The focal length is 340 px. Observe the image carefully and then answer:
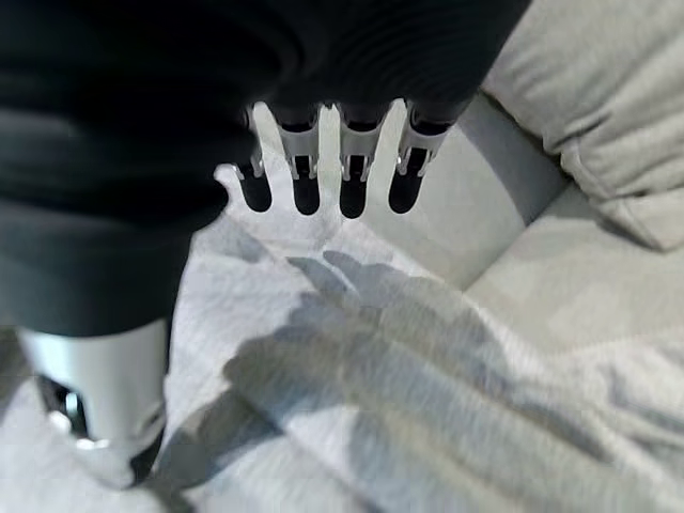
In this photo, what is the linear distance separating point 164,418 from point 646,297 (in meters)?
0.31

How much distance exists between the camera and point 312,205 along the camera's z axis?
0.17m

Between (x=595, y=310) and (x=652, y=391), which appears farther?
(x=595, y=310)

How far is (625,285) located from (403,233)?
19.3 centimetres

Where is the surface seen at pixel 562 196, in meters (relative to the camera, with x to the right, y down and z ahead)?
(0.270, -0.087, 0.385)

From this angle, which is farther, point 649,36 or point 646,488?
point 649,36

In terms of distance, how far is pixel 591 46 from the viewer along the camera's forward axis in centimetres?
23.7

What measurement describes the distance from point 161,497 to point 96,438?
0.04 meters

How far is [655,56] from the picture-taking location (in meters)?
0.22

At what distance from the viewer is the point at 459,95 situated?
86 mm

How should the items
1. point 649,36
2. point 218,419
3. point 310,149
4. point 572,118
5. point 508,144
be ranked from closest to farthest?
point 218,419 → point 310,149 → point 649,36 → point 572,118 → point 508,144

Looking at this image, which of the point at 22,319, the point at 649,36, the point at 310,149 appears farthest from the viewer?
the point at 649,36

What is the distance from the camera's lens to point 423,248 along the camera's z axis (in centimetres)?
38.5

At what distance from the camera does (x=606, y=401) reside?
0.20 m

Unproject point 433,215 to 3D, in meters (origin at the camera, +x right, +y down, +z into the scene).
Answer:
(0.121, -0.064, 0.379)

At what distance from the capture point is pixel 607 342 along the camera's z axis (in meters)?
0.23

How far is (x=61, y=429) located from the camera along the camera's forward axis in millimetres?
63

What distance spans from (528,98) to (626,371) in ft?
0.74

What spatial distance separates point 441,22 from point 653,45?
0.902 feet

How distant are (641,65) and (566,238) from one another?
15.2cm

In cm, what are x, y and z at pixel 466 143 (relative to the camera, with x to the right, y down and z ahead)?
(15.2, -14.0, 36.6)

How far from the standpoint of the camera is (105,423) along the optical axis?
6.4cm
